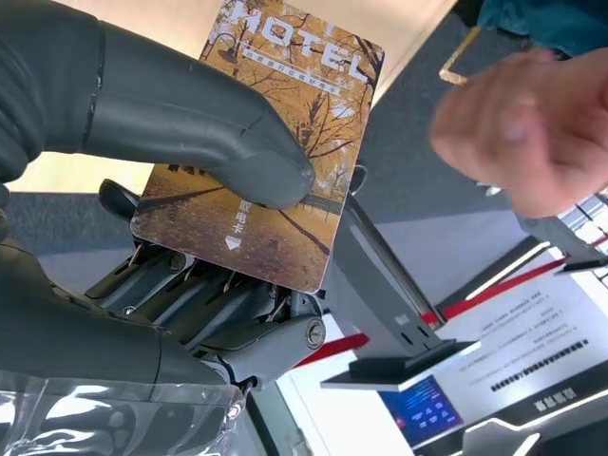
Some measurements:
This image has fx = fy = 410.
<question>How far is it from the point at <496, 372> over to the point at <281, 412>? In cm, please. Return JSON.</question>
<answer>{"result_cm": 380}</answer>
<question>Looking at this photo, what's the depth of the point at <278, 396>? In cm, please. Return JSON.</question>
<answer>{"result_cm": 315}</answer>
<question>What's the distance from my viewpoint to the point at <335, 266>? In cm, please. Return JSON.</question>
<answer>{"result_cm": 147}</answer>
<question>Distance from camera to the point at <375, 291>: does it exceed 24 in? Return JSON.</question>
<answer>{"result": true}</answer>
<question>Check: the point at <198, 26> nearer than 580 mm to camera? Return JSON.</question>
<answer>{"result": true}</answer>
